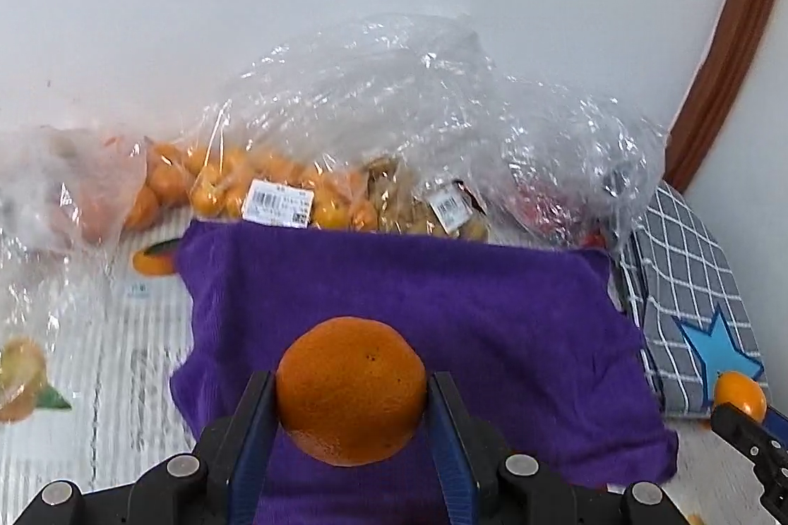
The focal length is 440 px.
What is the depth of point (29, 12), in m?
0.27
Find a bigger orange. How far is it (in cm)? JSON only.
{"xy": [351, 379], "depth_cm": 10.5}
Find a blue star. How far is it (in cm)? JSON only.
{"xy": [717, 354], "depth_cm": 35.3}
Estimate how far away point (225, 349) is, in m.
0.26
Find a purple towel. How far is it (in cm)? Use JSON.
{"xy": [536, 348], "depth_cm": 33.8}
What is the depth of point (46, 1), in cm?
26.9
